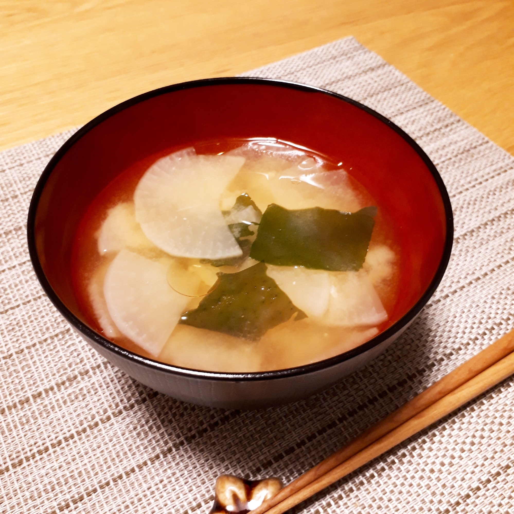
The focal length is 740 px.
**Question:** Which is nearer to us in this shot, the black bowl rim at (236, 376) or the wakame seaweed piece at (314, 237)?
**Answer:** black bowl rim

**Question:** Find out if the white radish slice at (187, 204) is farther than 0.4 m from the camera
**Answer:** no

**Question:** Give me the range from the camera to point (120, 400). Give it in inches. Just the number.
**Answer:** 8.4

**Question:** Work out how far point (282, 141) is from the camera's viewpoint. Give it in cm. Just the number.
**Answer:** 26.1

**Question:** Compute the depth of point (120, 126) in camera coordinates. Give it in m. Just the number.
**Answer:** 0.237

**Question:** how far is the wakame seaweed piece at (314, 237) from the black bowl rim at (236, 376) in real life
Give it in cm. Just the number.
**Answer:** 6.9

